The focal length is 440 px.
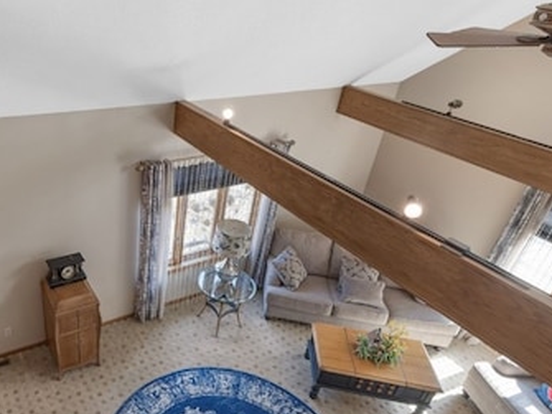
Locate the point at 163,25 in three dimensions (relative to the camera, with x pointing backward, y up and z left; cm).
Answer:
(-280, 108, 69)

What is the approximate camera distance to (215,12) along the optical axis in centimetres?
285

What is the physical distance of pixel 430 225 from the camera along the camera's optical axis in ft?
21.0

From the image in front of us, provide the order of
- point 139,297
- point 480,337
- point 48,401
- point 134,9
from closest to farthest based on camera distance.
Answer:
point 480,337
point 134,9
point 48,401
point 139,297

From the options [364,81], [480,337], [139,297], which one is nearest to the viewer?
[480,337]

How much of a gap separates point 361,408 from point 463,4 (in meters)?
4.00

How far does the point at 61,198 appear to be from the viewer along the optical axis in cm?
409

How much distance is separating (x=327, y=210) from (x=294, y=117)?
3.26 metres

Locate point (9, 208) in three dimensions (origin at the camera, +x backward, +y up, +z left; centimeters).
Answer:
(-380, -3, 235)

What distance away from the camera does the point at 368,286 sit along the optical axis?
226 inches

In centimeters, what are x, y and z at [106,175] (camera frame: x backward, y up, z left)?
(-429, 28, 166)

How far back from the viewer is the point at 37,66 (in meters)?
2.86

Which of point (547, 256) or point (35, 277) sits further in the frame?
point (547, 256)

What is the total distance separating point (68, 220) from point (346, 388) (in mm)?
3296

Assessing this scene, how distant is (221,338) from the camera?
5183mm

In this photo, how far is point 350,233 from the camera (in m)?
2.44

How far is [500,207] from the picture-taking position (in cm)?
563

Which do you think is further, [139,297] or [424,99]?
[424,99]

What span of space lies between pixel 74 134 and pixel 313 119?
2982 millimetres

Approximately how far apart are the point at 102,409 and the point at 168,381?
27.8 inches

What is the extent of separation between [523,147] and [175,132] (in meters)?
3.15

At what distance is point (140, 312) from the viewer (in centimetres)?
511

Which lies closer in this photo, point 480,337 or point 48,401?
point 480,337
